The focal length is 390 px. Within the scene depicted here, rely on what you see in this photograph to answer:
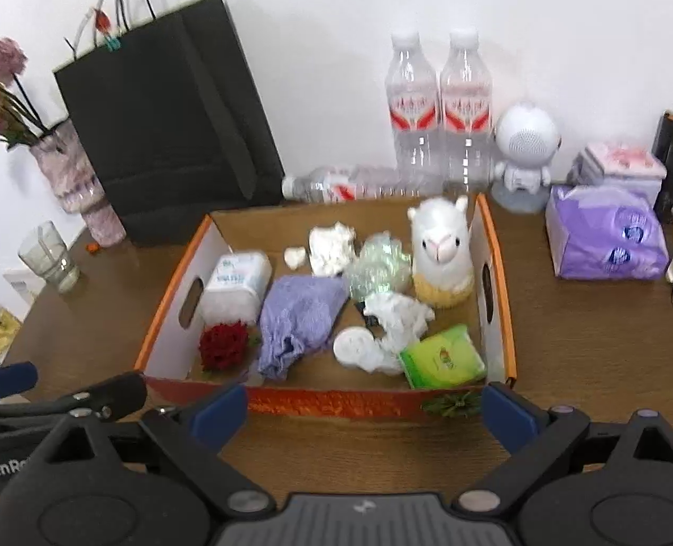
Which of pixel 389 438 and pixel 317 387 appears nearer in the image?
pixel 389 438

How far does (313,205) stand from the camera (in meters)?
0.438

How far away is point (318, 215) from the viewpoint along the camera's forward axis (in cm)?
44.3

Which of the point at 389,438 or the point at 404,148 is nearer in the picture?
the point at 389,438

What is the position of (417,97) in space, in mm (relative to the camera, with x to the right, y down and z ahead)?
(88, -200, 406)

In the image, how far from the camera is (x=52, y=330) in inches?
19.83

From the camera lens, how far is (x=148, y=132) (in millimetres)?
429

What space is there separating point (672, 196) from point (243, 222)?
1.826 ft

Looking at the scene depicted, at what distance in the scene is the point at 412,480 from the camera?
27.6 centimetres

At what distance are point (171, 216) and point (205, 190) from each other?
0.293 ft

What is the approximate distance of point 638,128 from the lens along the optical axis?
0.393 metres

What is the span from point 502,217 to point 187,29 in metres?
0.435

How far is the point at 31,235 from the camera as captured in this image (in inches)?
20.89

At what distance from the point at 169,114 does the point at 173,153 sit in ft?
0.185

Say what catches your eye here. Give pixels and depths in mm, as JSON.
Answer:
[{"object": "orange cardboard box", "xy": [497, 282], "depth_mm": 306}, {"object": "purple tissue pack", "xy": [602, 234], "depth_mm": 334}]

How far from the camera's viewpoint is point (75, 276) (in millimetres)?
575

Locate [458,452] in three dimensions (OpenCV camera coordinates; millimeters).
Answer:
(97, 145, 282)

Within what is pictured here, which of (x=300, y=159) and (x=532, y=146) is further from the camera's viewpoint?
(x=300, y=159)
